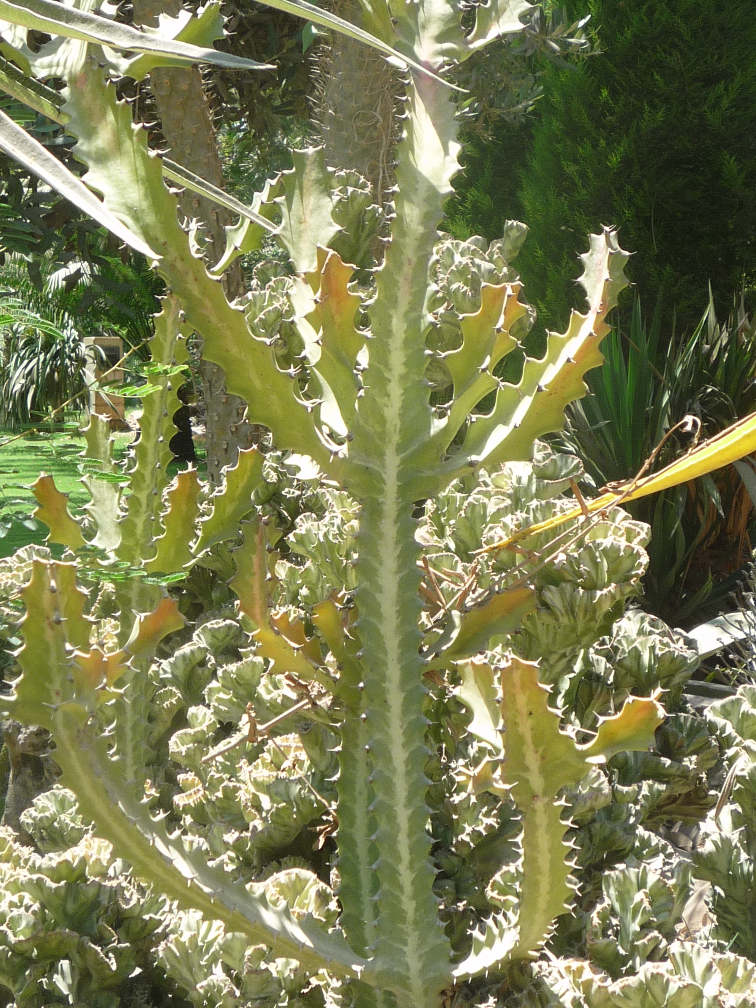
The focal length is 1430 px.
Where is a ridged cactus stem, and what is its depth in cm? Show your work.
Pixel: (400, 557)
Edge pixels: (400, 1002), (414, 85)
Size in the image = sqrt((414 - 400)^2 + (1002 - 85)^2) = 917 px
True size ≈ 85.0 cm
Distance from the camera = focal length * true size / size in the image = 1430 * 85.0 / 917 = 132.6 cm
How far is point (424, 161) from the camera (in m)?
1.32
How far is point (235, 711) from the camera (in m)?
1.66
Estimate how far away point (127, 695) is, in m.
1.68
